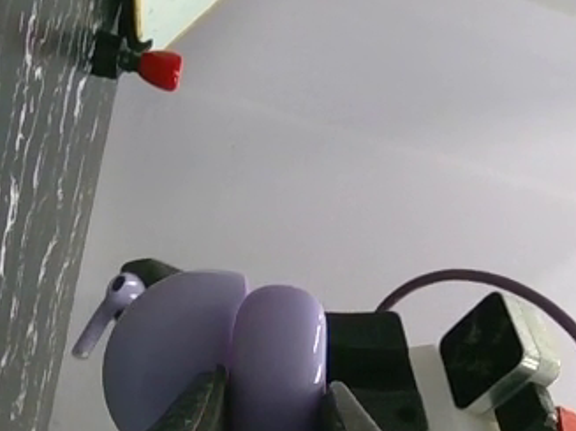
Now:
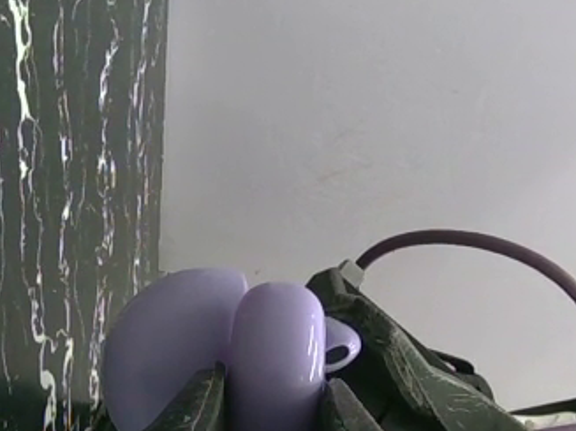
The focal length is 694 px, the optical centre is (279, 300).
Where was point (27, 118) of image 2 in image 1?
[0, 275]
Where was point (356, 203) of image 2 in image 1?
hidden
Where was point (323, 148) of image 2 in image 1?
hidden
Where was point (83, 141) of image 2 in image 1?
[24, 307]
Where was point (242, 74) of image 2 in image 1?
hidden
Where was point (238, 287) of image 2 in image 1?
moved
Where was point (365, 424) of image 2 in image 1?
on the gripper
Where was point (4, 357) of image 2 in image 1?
out of view
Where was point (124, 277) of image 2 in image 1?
out of view
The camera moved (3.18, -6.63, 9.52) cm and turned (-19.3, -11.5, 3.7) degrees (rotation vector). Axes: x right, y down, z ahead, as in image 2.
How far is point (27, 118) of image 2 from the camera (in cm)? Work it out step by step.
Same point in image 1: (0, 275)
Lens distortion: small
With the camera's turn undone = (0, 275) rotated by (19.3, 11.5, -3.7) degrees = (131, 51)
Shift in x = 131 - 27 = 104 px
Pixels from centre = 131 - 279 = -148 px
Depth = (focal length * move right - pixels from centre * move ahead) / shift = (694 * 3.18 - (-148) * 9.52) / 104 = (2206.92 - (-1408.96)) / 104 = 3615.88 / 104 = 34.8 cm
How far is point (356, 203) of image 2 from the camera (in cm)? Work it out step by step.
Same point in image 1: hidden, so can't triangulate
Estimated depth ~ 80.0 cm
